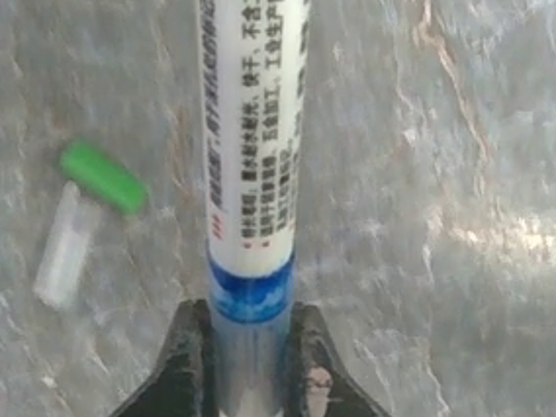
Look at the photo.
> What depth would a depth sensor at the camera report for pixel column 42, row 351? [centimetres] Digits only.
31.9
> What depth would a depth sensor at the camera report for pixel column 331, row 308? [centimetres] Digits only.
31.3
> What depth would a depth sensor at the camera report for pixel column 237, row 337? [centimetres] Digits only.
12.0
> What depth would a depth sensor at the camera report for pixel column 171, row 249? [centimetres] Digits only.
31.0
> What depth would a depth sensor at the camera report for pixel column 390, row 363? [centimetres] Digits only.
31.7
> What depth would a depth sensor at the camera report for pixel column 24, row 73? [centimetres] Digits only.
29.8
